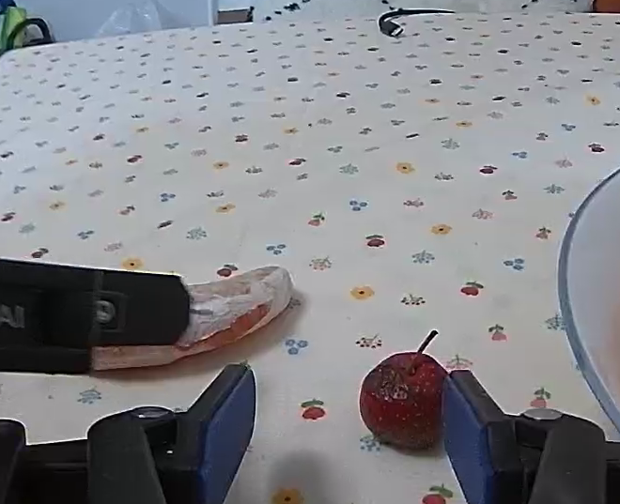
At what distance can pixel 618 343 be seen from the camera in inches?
6.57

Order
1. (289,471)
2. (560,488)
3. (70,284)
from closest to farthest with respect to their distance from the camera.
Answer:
(560,488) < (70,284) < (289,471)

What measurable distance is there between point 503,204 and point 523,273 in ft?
0.161

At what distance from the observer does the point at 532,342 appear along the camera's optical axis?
8.21 inches

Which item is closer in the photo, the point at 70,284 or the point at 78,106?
the point at 70,284

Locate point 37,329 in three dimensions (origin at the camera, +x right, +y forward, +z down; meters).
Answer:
(-0.048, 0.116, 0.014)

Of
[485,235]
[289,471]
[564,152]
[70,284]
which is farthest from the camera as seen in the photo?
[564,152]

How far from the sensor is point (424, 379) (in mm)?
176

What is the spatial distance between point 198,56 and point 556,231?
1.072 feet

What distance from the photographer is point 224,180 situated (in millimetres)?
323

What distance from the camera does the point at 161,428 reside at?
9.7 centimetres

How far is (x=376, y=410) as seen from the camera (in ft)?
0.581

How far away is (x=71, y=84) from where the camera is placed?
48.0cm

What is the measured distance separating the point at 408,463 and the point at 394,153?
0.179 metres

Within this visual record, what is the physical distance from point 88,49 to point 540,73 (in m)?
0.374

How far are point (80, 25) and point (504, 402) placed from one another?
1.946 m

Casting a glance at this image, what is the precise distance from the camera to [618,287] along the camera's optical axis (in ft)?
0.606

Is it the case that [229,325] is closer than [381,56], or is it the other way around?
[229,325]

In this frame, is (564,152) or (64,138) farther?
(64,138)

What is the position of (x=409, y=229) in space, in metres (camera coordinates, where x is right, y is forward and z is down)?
(0.038, 0.270, -0.009)

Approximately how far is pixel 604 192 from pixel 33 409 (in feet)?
0.625

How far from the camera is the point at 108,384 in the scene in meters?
0.214

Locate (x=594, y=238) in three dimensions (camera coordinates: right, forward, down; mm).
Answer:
(81, 189, -3)
